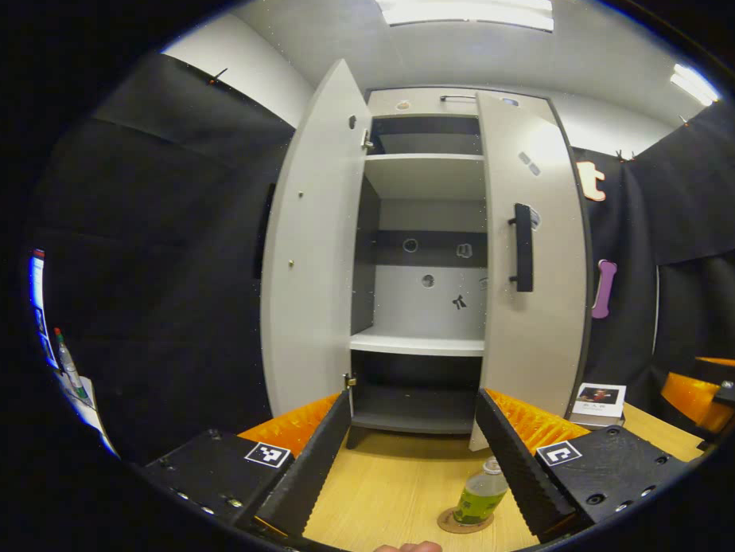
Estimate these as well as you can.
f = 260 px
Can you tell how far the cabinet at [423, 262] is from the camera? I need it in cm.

Around 74.6 cm.

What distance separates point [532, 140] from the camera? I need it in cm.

The camera is 36.6 cm from point [532, 140].

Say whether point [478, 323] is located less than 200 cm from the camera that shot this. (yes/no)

yes

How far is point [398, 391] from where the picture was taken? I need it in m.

That's 0.660 m.

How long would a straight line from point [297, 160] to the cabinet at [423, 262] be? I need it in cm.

They're about 56.0 cm apart.

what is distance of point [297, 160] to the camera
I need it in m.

Point [297, 160] sits about 0.252 m away.

